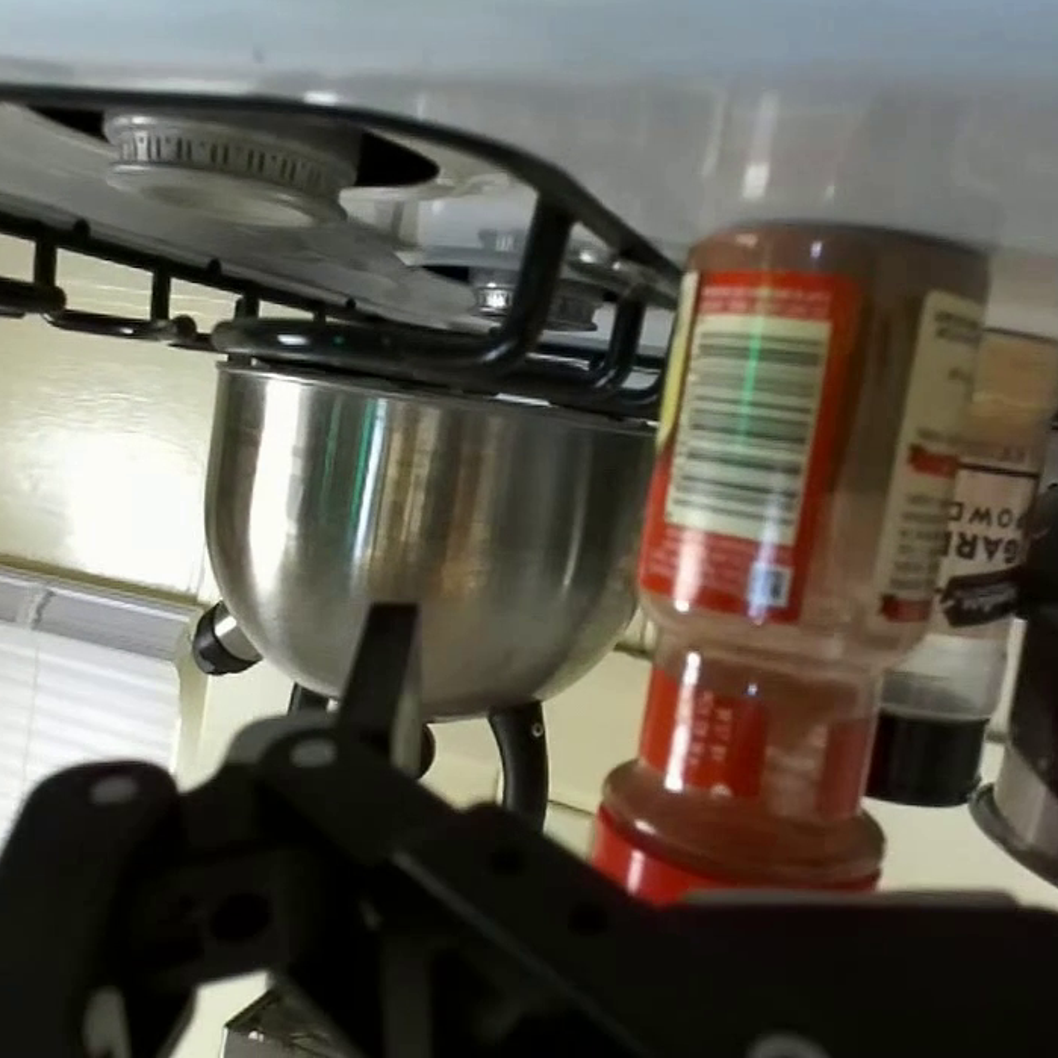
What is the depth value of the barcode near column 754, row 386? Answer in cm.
15.6 centimeters
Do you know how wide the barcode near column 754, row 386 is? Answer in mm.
20 millimeters
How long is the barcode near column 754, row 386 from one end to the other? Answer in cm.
3.1 centimeters
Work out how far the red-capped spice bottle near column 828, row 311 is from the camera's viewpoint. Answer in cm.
15.1 centimeters
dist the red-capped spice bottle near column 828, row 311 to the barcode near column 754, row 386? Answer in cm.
1.4 centimeters
